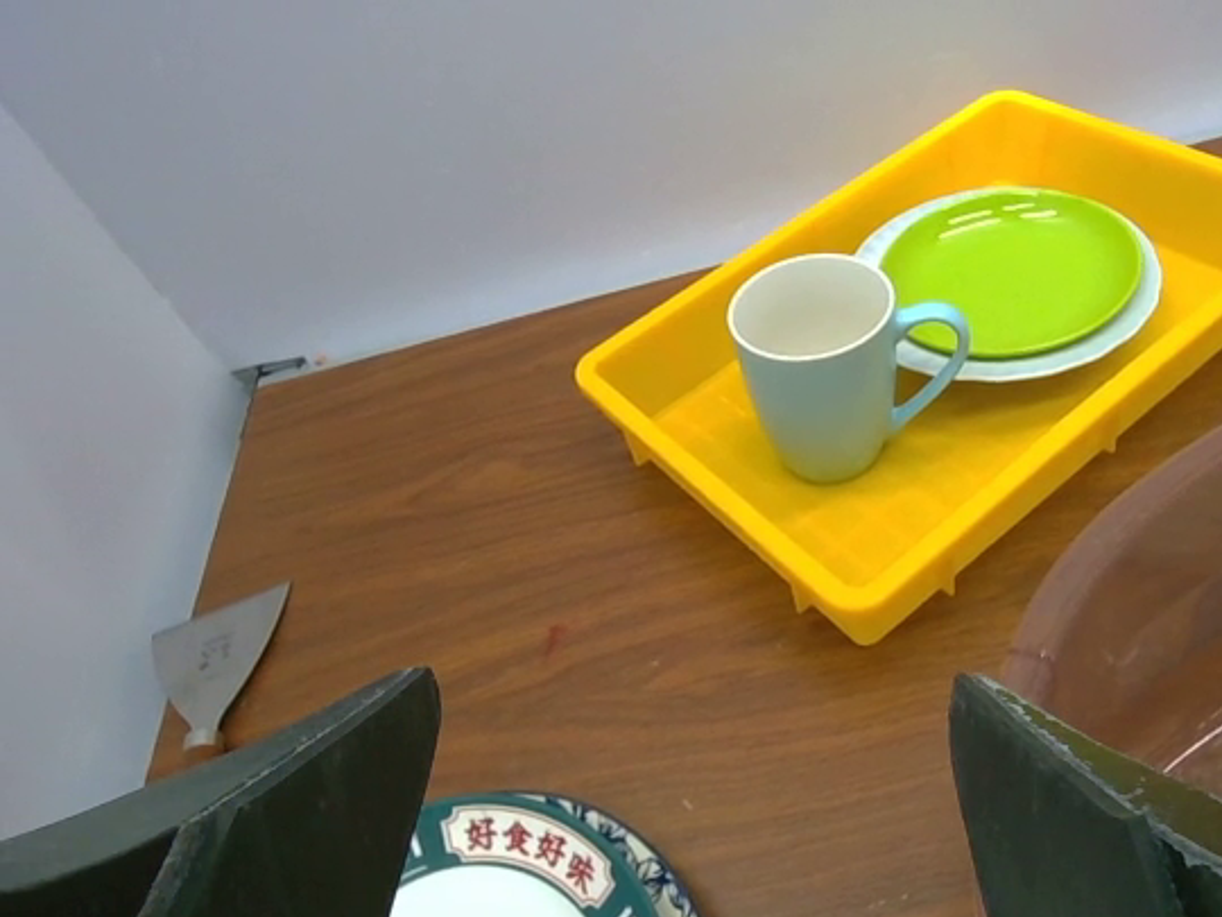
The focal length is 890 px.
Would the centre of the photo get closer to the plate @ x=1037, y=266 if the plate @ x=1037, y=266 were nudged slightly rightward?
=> no
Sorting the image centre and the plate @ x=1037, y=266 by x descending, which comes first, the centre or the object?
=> the object
